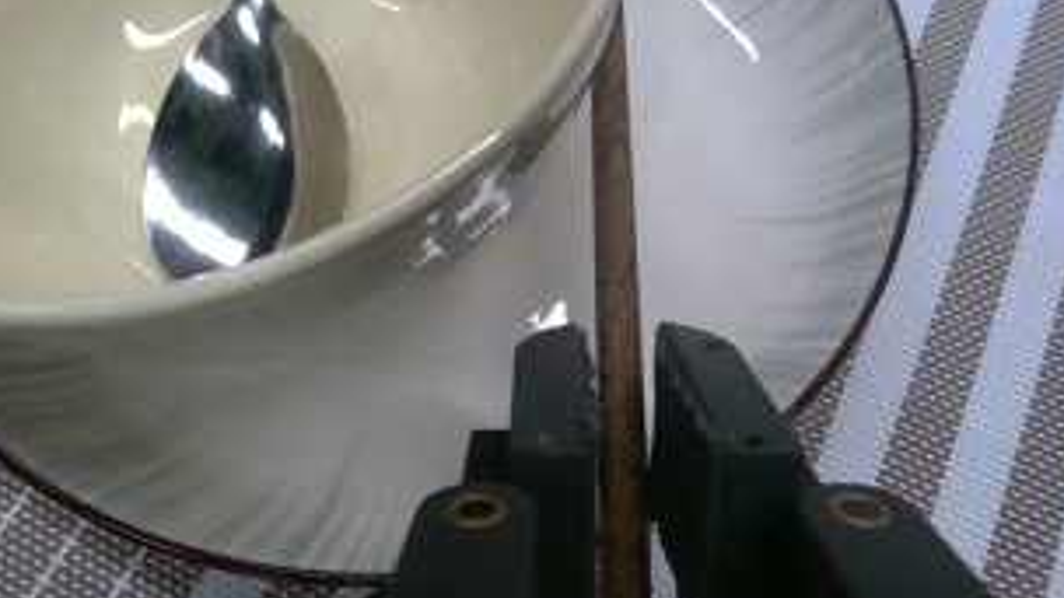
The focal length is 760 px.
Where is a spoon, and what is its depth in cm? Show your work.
Position in the image: (246, 155)
Opposite edges: (162, 103), (337, 103)
Size in pixels = 337 - 162 = 175 px
True size ~ 2.8 cm
Distance from the camera = focal length * true size / size in pixels = 760 * 2.8 / 175 = 12.2 cm
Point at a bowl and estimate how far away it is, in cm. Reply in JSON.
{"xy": [5, 40], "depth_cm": 12.9}
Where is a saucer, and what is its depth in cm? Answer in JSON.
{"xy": [257, 452], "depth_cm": 13.0}
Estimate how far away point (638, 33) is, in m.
0.165
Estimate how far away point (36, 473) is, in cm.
10.6
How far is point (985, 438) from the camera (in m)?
0.145
